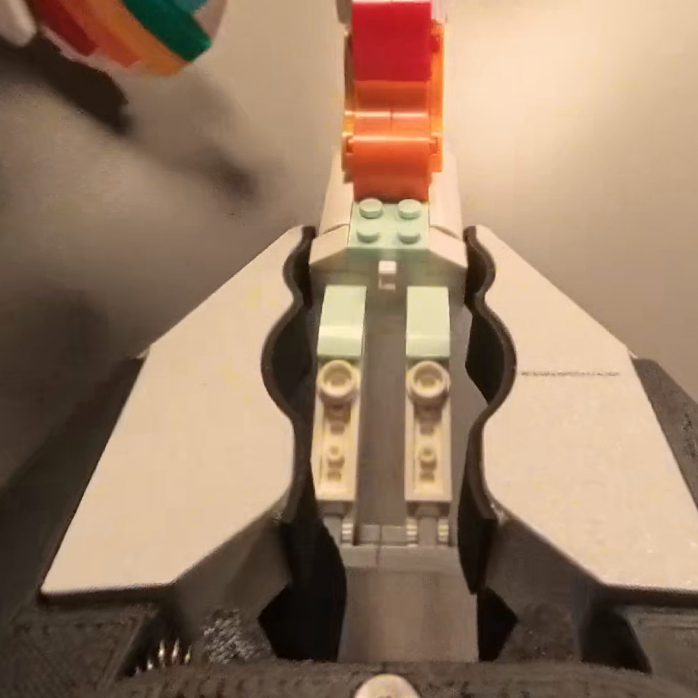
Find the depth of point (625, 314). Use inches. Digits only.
8
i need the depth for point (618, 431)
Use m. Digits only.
0.08
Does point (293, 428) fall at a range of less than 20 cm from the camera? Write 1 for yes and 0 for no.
1
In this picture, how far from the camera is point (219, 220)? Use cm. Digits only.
16
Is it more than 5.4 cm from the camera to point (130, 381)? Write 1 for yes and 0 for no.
1
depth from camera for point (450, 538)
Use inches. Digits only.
4
